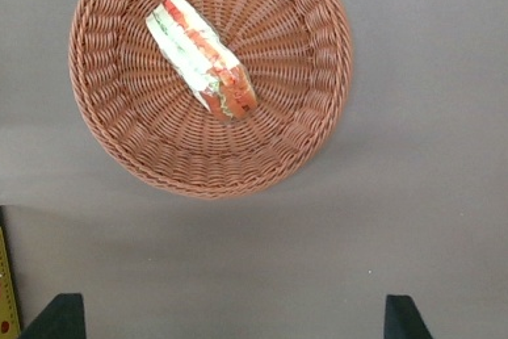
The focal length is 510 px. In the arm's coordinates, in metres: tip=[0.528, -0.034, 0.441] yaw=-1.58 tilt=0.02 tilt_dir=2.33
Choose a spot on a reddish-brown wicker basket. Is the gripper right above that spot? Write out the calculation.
Reddish-brown wicker basket: at (271, 4)
Going straight down, the gripper lands at: (268, 118)
Error right in the picture ≈ 0.005 m
Error up in the picture ≈ 0.126 m
Picture right, in the arm's axes = (cos(yaw), sin(yaw)) = (cos(-1.58), sin(-1.58)) = (-0.009, -1.000)
Picture up, in the arm's axes = (-sin(yaw), cos(yaw)) = (1.000, -0.009)
Move = error right × picture right + error up × picture up = 0.005 × (-0.009, -1.000) + 0.126 × (1.000, -0.009) = (0.126, -0.006) m
New position = tip + move = (0.528, -0.034) + (0.126, -0.006) = (0.654, -0.040) m
Distance to move = √(0.126² + (-0.006)²) = 0.126 m
Lined up (within 0.02 m)? 0.126 ≥ 0.02, so no
